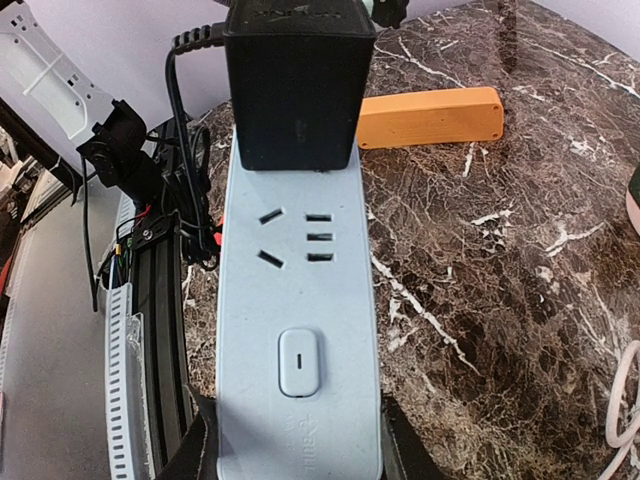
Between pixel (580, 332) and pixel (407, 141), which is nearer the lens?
pixel (580, 332)
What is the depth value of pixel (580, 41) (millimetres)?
348
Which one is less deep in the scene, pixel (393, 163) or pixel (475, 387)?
pixel (475, 387)
